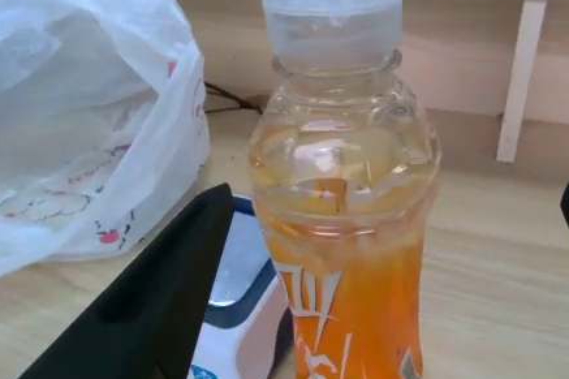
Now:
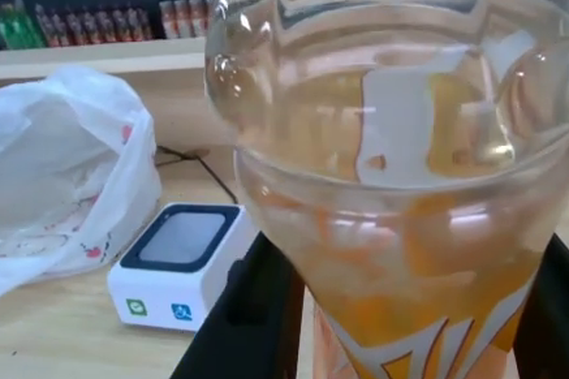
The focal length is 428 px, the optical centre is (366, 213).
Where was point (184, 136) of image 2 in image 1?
[245, 76]
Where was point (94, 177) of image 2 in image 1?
[134, 121]
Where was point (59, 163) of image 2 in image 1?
[96, 97]
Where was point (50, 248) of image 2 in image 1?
[66, 212]
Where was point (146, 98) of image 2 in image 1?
[199, 25]
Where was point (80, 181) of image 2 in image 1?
[119, 122]
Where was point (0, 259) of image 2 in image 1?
[3, 224]
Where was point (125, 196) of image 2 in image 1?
[156, 164]
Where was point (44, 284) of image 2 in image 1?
[50, 266]
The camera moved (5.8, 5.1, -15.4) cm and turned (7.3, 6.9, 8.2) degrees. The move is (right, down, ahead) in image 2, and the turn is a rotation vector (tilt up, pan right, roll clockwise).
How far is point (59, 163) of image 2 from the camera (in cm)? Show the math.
In image 1: (96, 97)
Lens distortion: small
Without the rotation = (96, 97) rotated by (-7.3, -6.9, -8.2) degrees = (13, 192)
Parallax in x = 13 - 59 = -46 px
Pixels from centre = 13 - 366 = -353 px
Depth = (focal length · move right - pixels from centre · move ahead) / parallax = (428 · 5.8 - (-353) · (-15.4)) / (-46) = (2482.4 - 5436.2) / (-46) = -2953.8 / (-46) = 64.2 cm
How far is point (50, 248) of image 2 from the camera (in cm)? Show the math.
In image 1: (66, 212)
Lens distortion: small
Without the rotation = (66, 212) rotated by (-7.3, -6.9, -8.2) degrees = (-16, 321)
Parallax in y = 321 - 248 = 73 px
Pixels from centre = 321 - 213 = 108 px
Depth = (focal length · move down - pixels from centre · move ahead) / parallax = (428 · 5.1 - 108 · (-15.4)) / 73 = (2182.8 - (-1663.2)) / 73 = 3846 / 73 = 52.7 cm
